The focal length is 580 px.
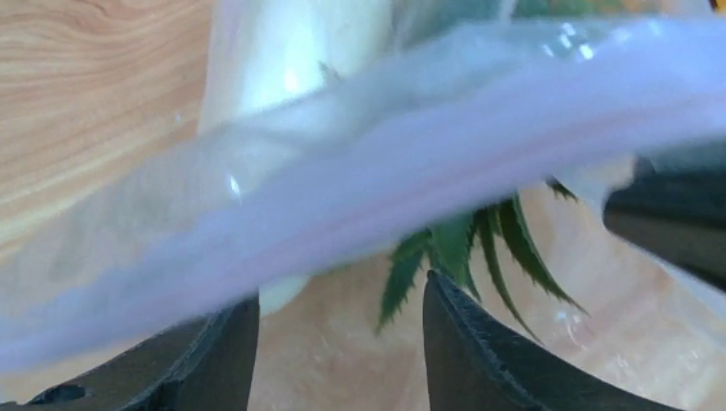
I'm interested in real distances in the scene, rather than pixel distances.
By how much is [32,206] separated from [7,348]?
0.06m

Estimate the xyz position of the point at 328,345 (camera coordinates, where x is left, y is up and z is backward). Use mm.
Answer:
(14, -55, -228)

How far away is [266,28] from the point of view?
163mm

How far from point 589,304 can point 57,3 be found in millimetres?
267

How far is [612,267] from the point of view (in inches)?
10.59

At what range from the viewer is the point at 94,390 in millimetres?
74

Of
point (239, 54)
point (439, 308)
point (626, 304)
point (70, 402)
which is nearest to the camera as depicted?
point (70, 402)

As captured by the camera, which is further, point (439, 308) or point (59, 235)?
point (59, 235)

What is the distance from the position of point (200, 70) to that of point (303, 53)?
0.11 m

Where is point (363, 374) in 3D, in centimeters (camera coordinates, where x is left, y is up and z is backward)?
(0.0, -6.7, -22.8)

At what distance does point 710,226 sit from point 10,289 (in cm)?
21.6

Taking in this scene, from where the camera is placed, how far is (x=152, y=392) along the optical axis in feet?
0.24

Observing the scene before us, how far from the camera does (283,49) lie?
16.1cm

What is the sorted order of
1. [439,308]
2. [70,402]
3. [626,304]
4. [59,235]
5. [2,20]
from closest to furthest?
[70,402] → [439,308] → [59,235] → [2,20] → [626,304]

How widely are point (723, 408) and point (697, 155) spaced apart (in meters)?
0.24

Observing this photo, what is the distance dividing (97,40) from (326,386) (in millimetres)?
173

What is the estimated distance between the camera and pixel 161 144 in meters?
0.24

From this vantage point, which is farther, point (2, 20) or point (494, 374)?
point (2, 20)

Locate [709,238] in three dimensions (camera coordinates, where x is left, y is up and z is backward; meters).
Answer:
(-0.045, -0.004, -0.076)

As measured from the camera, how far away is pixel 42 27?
24.0cm

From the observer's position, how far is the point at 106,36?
245 millimetres

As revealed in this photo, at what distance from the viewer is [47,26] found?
0.789 ft

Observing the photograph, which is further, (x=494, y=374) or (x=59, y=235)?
(x=59, y=235)
